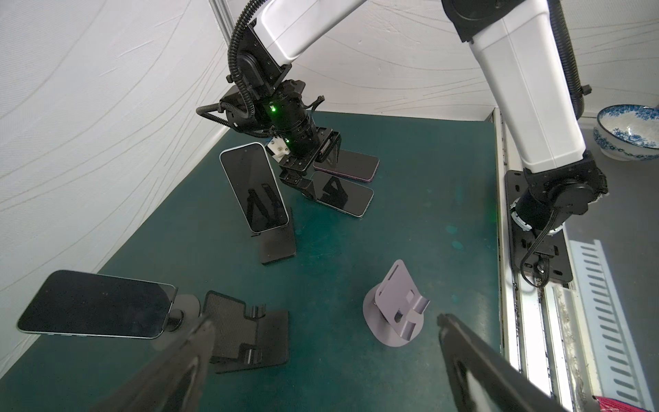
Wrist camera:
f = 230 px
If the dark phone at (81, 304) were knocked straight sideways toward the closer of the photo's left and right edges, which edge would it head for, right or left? left
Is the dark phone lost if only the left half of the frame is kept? no
